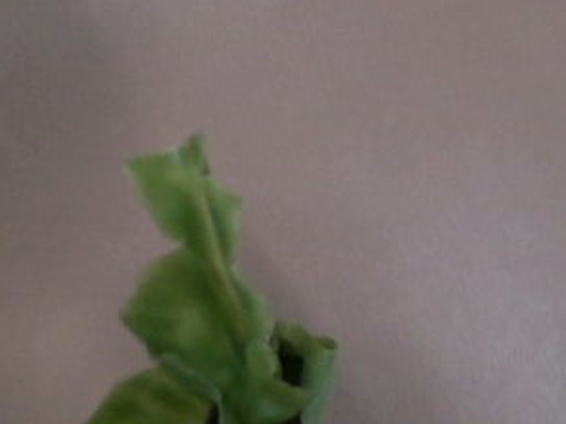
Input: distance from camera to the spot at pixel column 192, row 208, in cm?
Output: 13.7
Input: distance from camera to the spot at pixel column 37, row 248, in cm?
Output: 29.1
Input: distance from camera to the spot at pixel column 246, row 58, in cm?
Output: 28.0
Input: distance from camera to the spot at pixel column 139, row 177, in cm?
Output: 14.0
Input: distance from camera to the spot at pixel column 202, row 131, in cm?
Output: 28.5
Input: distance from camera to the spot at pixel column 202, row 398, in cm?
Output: 13.8
